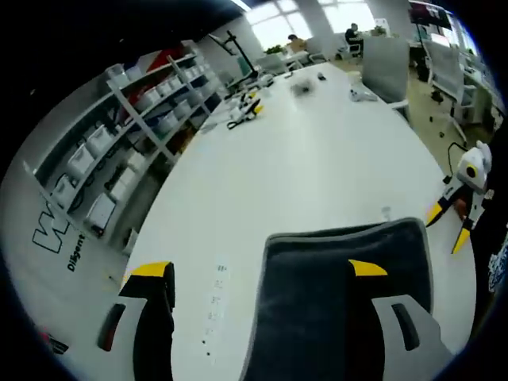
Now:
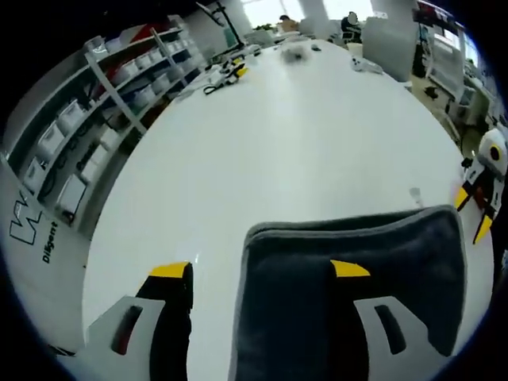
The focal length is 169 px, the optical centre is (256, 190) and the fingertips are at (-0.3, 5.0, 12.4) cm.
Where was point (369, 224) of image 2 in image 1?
[346, 232]
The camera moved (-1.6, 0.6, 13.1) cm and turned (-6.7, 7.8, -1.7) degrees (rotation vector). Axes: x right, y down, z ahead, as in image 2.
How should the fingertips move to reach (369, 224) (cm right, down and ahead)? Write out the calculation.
Match in image 1: (346, 232)
Lens distortion: too large to triangulate
Depth by eye ≈ 17.5 cm
Right of the camera ≈ 14.2 cm
Down from the camera ≈ 4.3 cm
Offset = (right, down, depth) − fingertips = (14.2, 4.3, 17.5) − (-0.3, 5.0, 12.4) = (14.5, -0.7, 5.1) cm
Between the fingers? no
